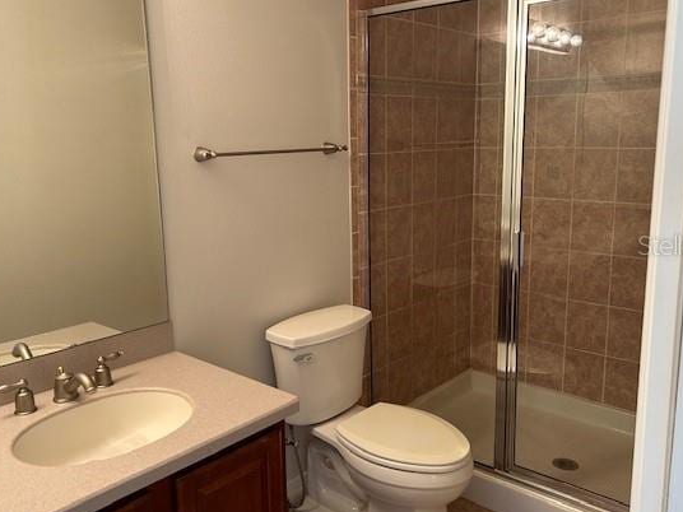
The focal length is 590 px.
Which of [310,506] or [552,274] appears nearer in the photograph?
[310,506]

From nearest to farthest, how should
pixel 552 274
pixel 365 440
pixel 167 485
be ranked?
pixel 167 485
pixel 365 440
pixel 552 274

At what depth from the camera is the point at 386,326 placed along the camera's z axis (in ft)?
9.39

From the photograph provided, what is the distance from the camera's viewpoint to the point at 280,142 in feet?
7.43

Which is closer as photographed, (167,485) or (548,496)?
(167,485)

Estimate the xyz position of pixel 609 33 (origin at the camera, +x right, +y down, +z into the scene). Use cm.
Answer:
(115, -96, 252)

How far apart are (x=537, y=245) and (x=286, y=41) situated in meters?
1.57

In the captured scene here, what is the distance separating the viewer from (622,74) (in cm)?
259

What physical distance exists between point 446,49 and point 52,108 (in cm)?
179

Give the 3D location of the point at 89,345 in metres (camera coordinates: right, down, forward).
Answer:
(-0.74, 0.27, 1.77)

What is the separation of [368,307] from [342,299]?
17cm

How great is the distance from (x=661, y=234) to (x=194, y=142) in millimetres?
1748

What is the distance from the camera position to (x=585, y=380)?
9.94 ft

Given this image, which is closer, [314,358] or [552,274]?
[314,358]

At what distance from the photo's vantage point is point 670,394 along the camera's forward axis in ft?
1.42

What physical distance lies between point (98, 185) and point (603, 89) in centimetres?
217

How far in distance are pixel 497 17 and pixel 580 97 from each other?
0.64 metres

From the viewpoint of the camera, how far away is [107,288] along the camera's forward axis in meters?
1.82

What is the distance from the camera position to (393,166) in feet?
8.98

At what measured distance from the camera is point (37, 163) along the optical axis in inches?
64.2

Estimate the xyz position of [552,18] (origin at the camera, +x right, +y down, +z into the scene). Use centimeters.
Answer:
(87, -98, 242)

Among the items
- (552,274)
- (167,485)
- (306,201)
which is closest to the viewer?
(167,485)

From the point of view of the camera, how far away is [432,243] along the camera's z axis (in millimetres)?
3000
